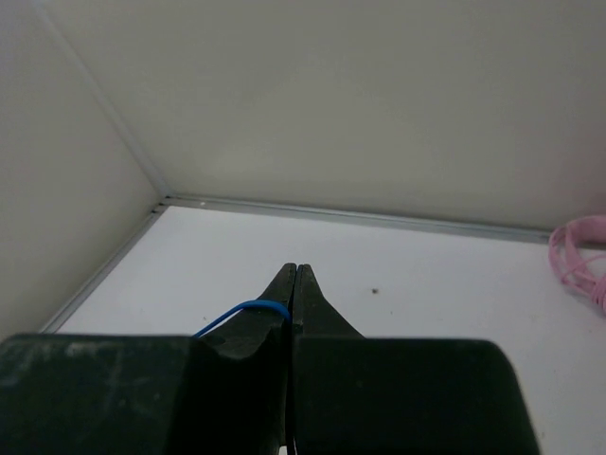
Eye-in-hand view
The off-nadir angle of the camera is 49°.
